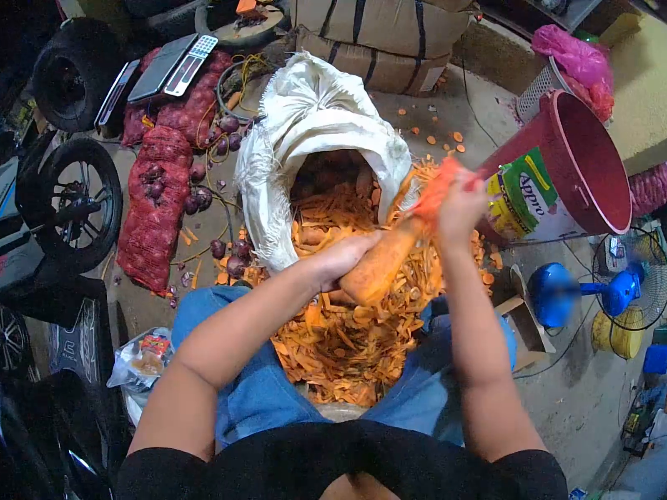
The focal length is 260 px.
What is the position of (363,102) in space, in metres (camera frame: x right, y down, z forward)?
(0.067, -0.352, 0.537)

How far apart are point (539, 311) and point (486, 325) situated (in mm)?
943

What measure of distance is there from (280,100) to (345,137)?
216mm

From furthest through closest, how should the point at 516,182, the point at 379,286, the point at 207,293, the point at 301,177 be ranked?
the point at 301,177 → the point at 516,182 → the point at 207,293 → the point at 379,286

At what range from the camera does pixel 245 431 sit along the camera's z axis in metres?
0.303

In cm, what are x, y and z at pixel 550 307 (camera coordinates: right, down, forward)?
(99.8, 26.5, 84.8)

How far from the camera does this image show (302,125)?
529mm

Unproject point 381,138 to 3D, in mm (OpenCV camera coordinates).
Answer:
(92, -222, 469)

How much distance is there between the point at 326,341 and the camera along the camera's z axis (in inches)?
23.90

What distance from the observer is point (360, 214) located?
0.683 metres

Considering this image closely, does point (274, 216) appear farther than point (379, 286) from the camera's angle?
Yes

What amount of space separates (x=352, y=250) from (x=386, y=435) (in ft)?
0.768

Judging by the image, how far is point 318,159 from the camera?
88.1 cm

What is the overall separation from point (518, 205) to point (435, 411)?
0.631 metres

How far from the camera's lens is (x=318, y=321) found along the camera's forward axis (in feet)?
1.968

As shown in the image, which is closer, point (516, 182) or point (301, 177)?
point (516, 182)

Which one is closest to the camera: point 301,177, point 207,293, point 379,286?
point 379,286

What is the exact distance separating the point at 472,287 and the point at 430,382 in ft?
0.595

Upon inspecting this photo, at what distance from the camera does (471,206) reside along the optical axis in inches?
11.36

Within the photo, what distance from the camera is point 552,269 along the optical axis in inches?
34.47

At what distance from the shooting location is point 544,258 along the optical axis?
87.6cm

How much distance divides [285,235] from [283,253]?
0.053 m
